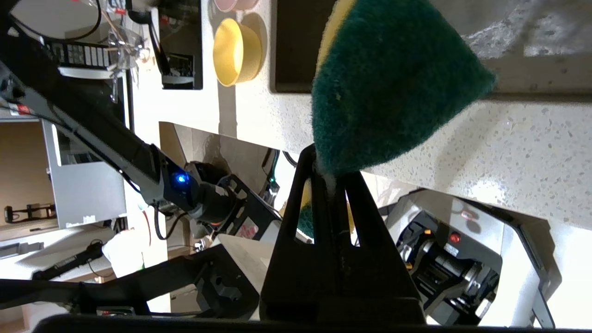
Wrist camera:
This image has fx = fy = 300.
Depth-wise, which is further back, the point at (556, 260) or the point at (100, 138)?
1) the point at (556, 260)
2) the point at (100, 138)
1) the point at (556, 260)
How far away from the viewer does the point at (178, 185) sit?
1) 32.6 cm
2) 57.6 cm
2) 57.6 cm
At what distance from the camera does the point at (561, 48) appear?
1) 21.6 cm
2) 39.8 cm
2) 39.8 cm
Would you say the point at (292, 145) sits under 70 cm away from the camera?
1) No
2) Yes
2) Yes
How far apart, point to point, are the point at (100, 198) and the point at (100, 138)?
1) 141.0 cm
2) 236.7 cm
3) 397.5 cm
1) 141.0 cm
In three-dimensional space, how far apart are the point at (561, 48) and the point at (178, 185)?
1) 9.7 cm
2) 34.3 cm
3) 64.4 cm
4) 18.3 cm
3) 64.4 cm
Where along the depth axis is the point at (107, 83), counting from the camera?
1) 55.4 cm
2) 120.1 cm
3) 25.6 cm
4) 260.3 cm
2) 120.1 cm
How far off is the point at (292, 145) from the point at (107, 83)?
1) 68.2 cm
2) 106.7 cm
2) 106.7 cm
